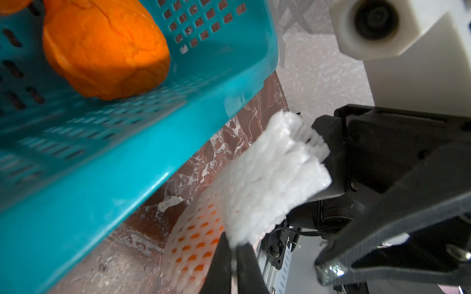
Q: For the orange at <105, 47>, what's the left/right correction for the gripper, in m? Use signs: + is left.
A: +0.066
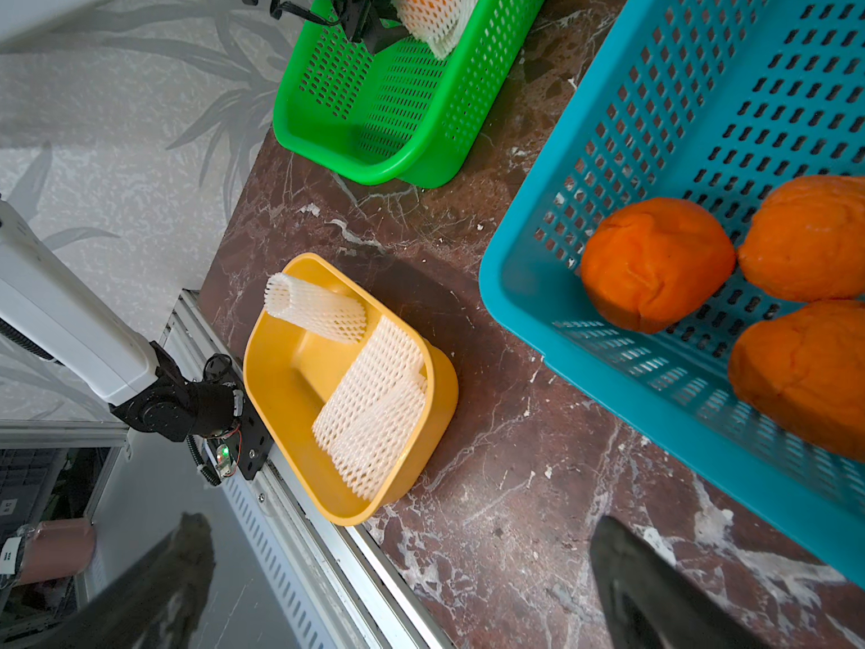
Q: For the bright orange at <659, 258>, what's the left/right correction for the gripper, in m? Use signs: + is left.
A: -0.136
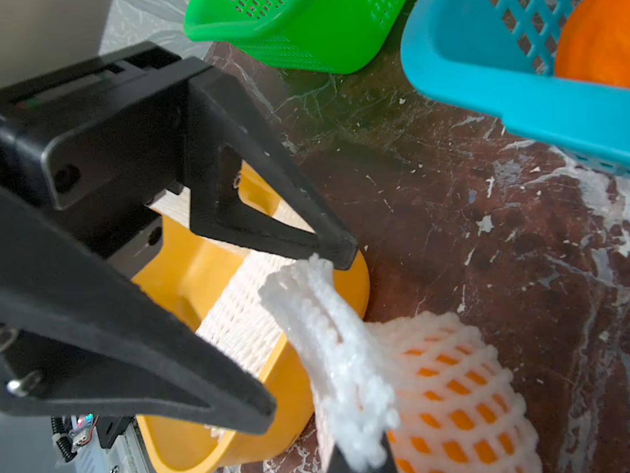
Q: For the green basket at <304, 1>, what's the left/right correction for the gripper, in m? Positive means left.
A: +0.038
